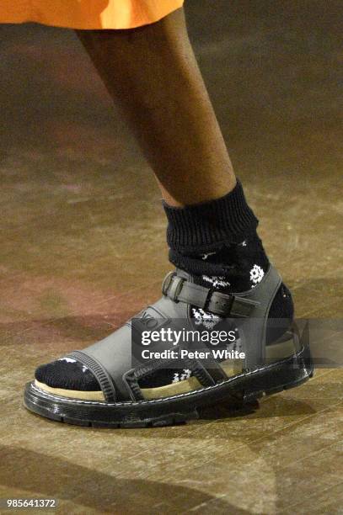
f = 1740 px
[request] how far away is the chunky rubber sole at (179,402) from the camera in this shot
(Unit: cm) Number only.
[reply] 166.2
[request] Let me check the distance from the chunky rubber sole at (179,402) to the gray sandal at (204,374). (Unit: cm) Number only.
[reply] 3.9
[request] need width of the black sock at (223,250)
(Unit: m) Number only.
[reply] 0.082
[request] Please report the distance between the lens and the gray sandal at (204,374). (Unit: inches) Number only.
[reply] 66.0
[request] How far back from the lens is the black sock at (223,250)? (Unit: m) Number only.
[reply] 1.677
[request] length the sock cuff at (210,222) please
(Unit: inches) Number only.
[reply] 3.3
